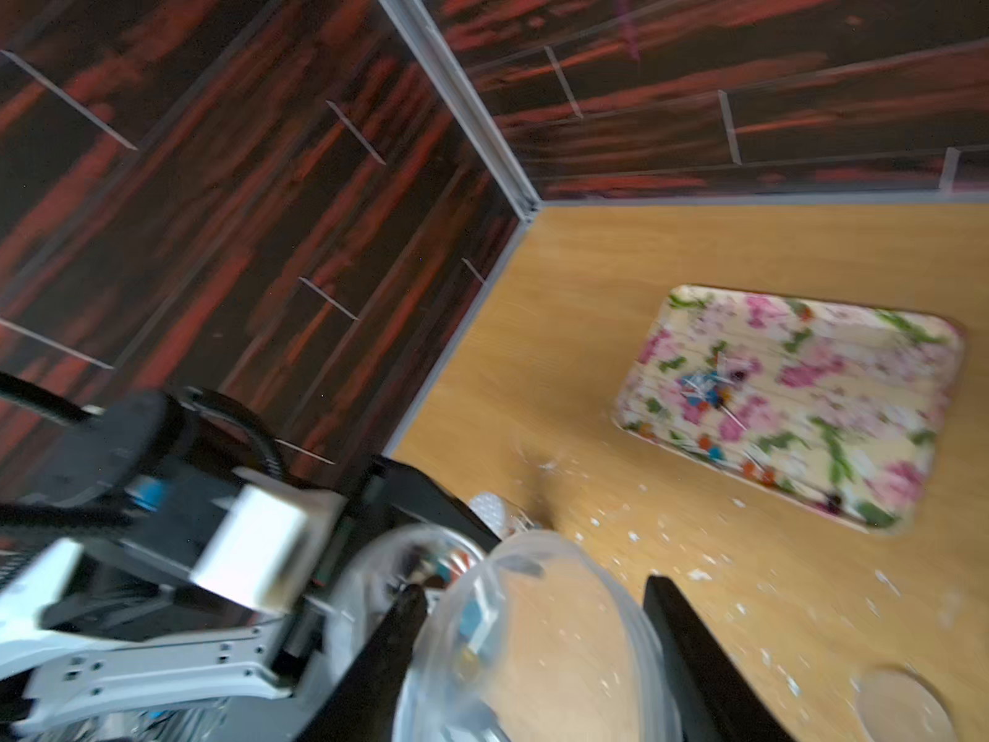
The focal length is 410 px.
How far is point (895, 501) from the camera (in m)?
0.363
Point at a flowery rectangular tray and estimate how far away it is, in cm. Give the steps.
Location: (830, 379)
Endpoints: (757, 485), (817, 301)
Span in pixels = √((817 - 757)² + (485 - 301)²) = 194 px
Actual span ≈ 21.0 cm
Distance = focal length · actual span / span in pixels = 410 · 21.0 / 194 = 44.4 cm
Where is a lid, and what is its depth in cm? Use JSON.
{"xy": [538, 660], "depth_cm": 9.6}
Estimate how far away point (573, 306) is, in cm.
69.1
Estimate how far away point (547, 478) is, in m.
0.563
